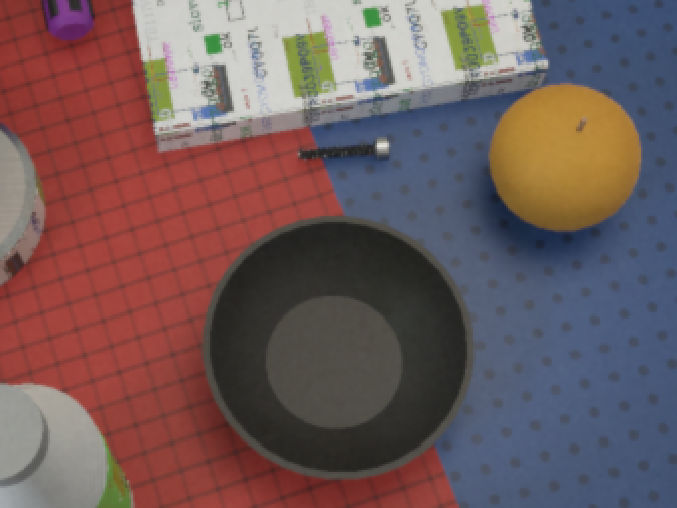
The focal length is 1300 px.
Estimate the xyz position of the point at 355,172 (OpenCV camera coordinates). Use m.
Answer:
(0.008, -0.038, 0.616)

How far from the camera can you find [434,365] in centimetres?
57.3

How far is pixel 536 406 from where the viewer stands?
1.918 feet

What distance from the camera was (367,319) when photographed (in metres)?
0.589

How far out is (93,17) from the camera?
621 millimetres

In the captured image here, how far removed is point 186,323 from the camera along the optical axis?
0.587 m

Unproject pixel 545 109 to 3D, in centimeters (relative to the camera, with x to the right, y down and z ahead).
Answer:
(8.8, -6.2, 56.9)

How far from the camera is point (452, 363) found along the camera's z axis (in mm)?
564

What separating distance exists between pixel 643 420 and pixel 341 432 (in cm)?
13.3

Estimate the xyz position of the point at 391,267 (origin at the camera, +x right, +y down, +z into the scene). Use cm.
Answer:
(2.3, 0.6, 58.2)

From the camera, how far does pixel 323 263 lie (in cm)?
58.6

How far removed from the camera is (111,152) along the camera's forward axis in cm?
61.3

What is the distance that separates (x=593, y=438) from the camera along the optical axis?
1.908 feet
